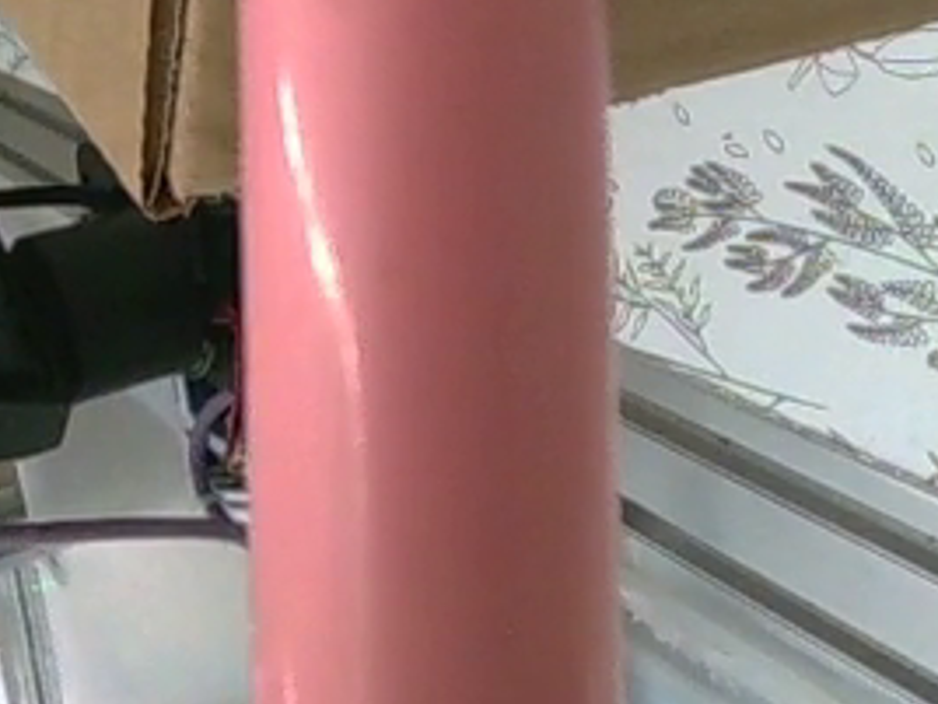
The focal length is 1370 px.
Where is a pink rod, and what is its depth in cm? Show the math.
Position in the image: (425, 5)
Endpoints: (249, 272), (603, 266)
Apparent size = sqrt((603 - 249)^2 + (272 - 266)^2) = 354 px
Physical size: about 1.2 cm
Depth = focal length * physical size / apparent size = 1370 * 1.2 / 354 = 4.6 cm
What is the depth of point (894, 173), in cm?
24.8
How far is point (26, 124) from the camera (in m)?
0.652
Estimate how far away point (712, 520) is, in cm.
31.4
